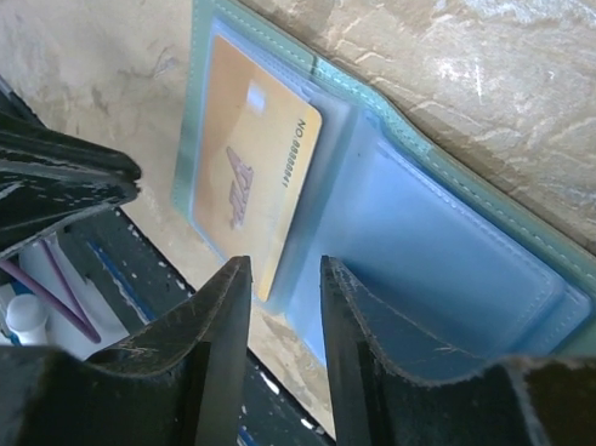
The horizontal offset in the image from the tool tip to the thin credit card at pixel (260, 129) is 0.3 inches to the left.
For the fingertips to be even with the thin credit card at pixel (260, 129), the arm must advance 1.6 inches.
